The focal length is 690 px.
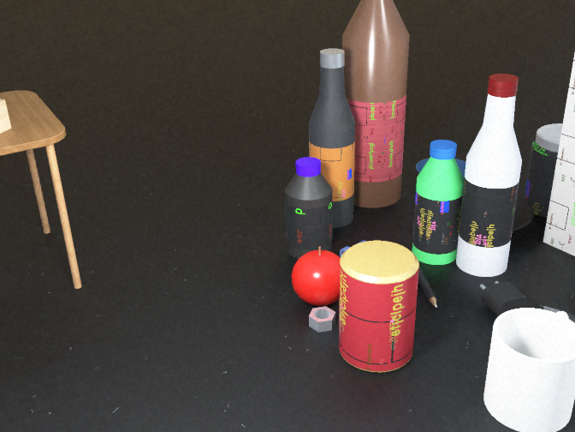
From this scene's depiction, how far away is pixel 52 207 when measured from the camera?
101.0 cm

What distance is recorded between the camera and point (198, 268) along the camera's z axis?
0.848 m

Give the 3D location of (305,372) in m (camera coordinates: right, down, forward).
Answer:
(0.017, 0.153, 0.674)

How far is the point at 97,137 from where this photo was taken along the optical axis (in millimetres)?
1256

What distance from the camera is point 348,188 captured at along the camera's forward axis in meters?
0.912

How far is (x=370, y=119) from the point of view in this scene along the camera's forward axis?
91.9cm

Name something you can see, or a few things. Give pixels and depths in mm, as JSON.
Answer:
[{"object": "bottle", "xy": [334, 135], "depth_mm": 869}]

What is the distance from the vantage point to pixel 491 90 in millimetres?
733

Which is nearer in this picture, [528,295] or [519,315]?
[519,315]

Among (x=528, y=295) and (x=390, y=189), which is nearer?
(x=528, y=295)

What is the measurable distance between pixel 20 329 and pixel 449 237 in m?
0.500

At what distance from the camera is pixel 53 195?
1.043m

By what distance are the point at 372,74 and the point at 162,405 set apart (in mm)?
492

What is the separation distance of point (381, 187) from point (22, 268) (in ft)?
1.593

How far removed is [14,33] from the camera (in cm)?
203.9

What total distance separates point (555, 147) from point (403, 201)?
0.218m

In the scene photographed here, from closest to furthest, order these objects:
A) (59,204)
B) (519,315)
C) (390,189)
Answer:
(519,315) → (59,204) → (390,189)

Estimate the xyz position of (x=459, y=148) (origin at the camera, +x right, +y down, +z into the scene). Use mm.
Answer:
(290, -113, 1162)
